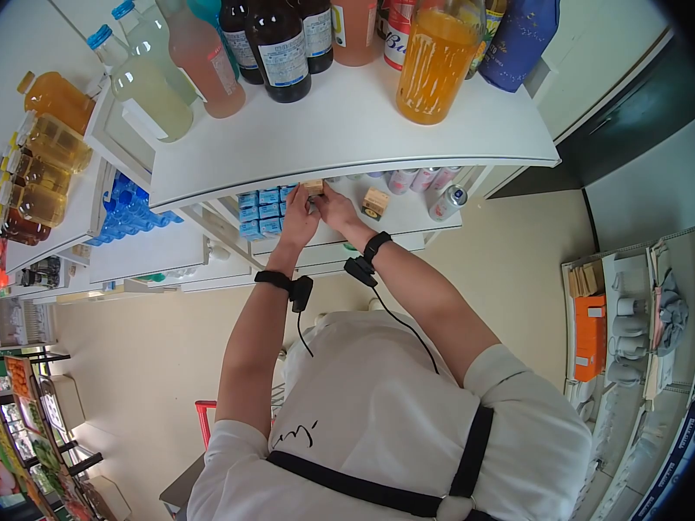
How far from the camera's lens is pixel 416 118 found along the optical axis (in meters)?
0.287

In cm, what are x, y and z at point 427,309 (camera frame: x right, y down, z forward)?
(12.8, 7.8, 41.2)

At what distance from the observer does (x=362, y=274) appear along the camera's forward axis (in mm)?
505

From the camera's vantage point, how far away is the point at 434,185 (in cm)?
69.3

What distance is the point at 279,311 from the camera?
0.461 m

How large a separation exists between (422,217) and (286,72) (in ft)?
1.800

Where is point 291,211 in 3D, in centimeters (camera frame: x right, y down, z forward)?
(-11.4, -10.2, 53.9)

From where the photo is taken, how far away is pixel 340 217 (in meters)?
0.538

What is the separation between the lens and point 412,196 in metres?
0.719

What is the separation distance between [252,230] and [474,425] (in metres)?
0.595

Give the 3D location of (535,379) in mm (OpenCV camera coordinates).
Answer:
(205, 128, 215)

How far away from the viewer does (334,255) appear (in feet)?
4.552

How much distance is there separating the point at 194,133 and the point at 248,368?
35.3 centimetres

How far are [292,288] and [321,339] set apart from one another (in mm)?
114

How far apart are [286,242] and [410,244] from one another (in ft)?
2.380

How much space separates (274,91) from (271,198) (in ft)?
1.195

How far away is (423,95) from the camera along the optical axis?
0.775ft

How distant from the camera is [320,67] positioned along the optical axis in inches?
11.94
